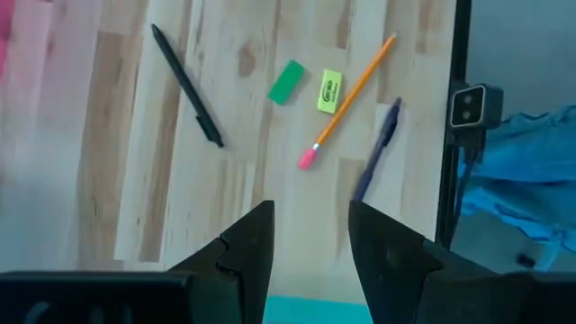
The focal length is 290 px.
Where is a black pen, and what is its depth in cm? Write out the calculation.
Pixel: (204, 121)
Edges: (152, 25), (219, 147)
Size in the image = √((219 − 152)² + (147 − 25)²) = 139 px
True size ≈ 14.4 cm
Depth = focal length × true size ÷ size in the image = 290 × 14.4 ÷ 139 = 30.0 cm
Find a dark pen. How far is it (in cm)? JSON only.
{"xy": [389, 126], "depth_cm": 34.3}
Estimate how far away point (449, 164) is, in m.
0.360
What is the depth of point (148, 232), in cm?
30.1
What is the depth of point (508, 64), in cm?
145.2
